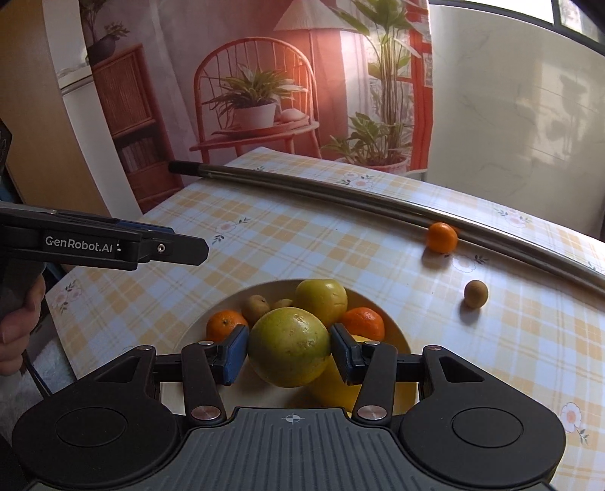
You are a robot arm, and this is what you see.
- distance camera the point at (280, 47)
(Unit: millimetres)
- That's 727 mm.
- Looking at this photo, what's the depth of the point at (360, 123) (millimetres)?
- Looks like 954 mm.
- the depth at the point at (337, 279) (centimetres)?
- Its depth is about 30.3 cm.
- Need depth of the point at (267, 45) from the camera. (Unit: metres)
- Somewhere near 0.717 m.
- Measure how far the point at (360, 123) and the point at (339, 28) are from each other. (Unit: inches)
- That's roughly 15.1 in.
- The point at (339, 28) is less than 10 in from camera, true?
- No
